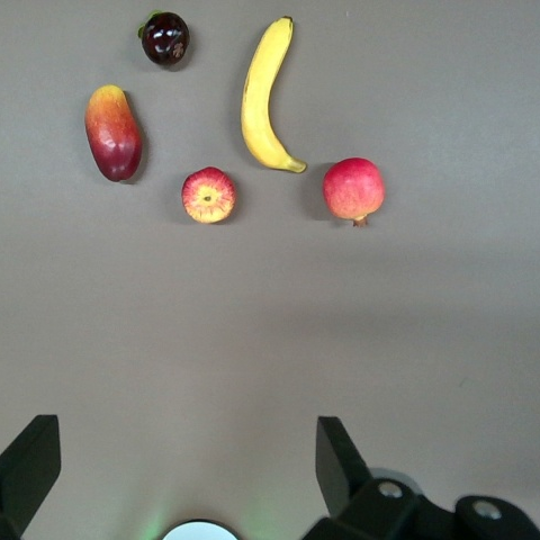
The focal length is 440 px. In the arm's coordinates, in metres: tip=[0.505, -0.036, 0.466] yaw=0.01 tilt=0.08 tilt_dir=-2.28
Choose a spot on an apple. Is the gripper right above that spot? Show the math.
Apple: pixel (207, 190)
Spot straight below the gripper: (226, 268)
Error right in the picture ≈ -0.020 m
Error up in the picture ≈ 0.108 m
Picture right, in the arm's axes = (cos(yaw), sin(yaw)) = (cos(0.01), sin(0.01)) = (1.000, 0.010)
Picture up, in the arm's axes = (-sin(yaw), cos(yaw)) = (-0.010, 1.000)
Move = error right × picture right + error up × picture up = -0.020 × (1.000, 0.010) + 0.108 × (-0.010, 1.000) = (-0.021, 0.108) m
Target = tip + move = (0.505, -0.036) + (-0.021, 0.108) = (0.484, 0.072) m
Length of the move = √((-0.021)² + 0.108²) = 0.110 m
Lined up (within 0.02 m)? 0.110 ≥ 0.02, so no
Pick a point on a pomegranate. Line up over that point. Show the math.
Pomegranate: pixel (352, 180)
Spot straight below the gripper: (226, 268)
Error right in the picture ≈ 0.158 m
Error up in the picture ≈ 0.116 m
Picture right, in the arm's axes = (cos(yaw), sin(yaw)) = (cos(0.01), sin(0.01)) = (1.000, 0.010)
Picture up, in the arm's axes = (-sin(yaw), cos(yaw)) = (-0.010, 1.000)
Move = error right × picture right + error up × picture up = 0.158 × (1.000, 0.010) + 0.116 × (-0.010, 1.000) = (0.157, 0.118) m
Target = tip + move = (0.505, -0.036) + (0.157, 0.118) = (0.662, 0.082) m
Length of the move = √(0.157² + 0.118²) = 0.196 m
Lined up already (within 0.02 m)? 0.196 ≥ 0.02, so no
